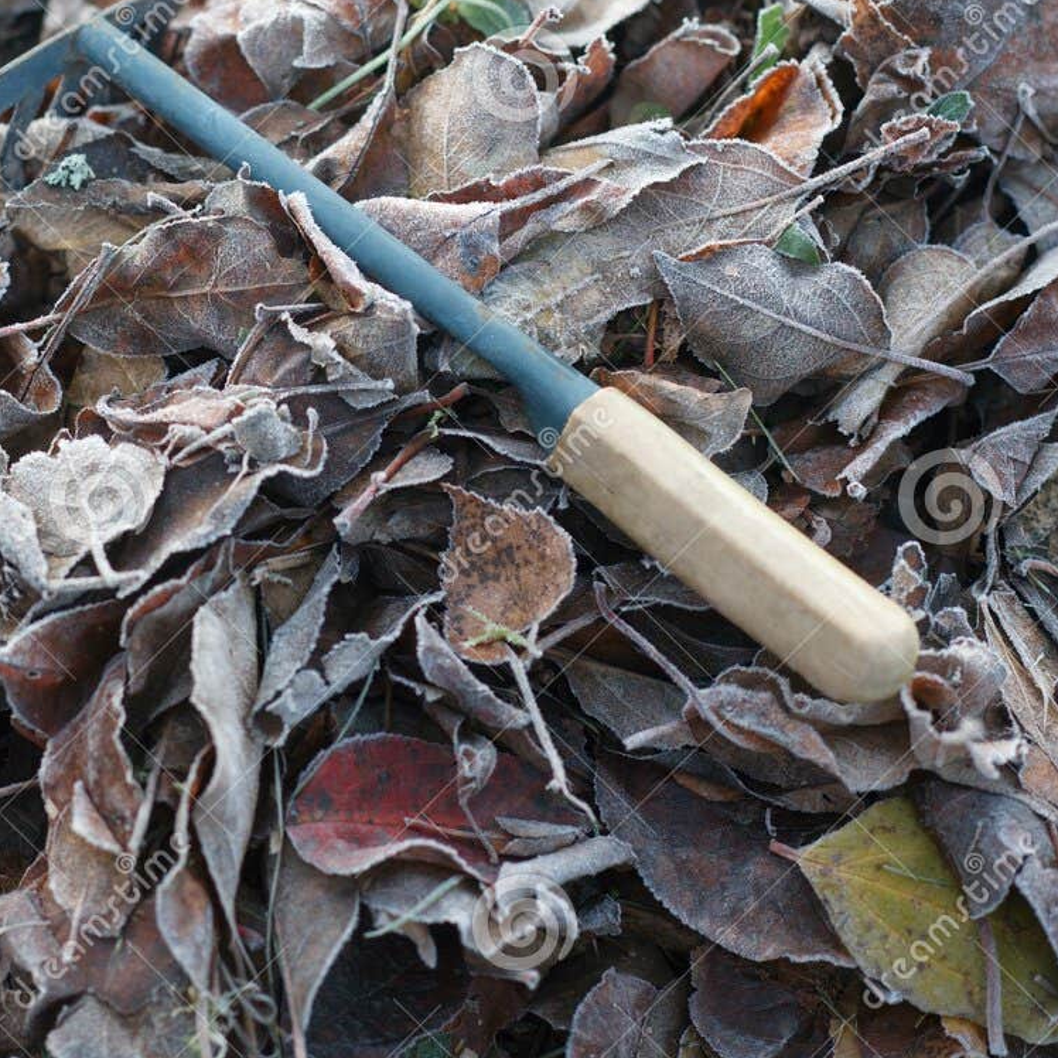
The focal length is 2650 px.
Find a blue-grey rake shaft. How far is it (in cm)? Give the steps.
Position in the image: (344, 225)
Edges: (82, 26), (574, 406)
Apparent span = √((574 - 82)² + (406 - 26)²) = 622 px
True span ≈ 15.9 cm
Distance from the camera = focal length · true span / apparent span = 2650 · 15.9 / 622 = 67.7 cm
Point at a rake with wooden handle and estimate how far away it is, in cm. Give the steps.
Position in the image: (552, 393)
Edges: (57, 40), (905, 671)
Apparent span = √((905 - 57)² + (671 - 40)²) = 1057 px
True span ≈ 25.3 cm
Distance from the camera = focal length · true span / apparent span = 2650 · 25.3 / 1057 = 63.4 cm
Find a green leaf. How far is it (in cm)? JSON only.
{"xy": [946, 937], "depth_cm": 63.2}
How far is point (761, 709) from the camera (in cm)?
63.1
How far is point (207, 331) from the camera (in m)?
0.693
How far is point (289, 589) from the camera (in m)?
0.659
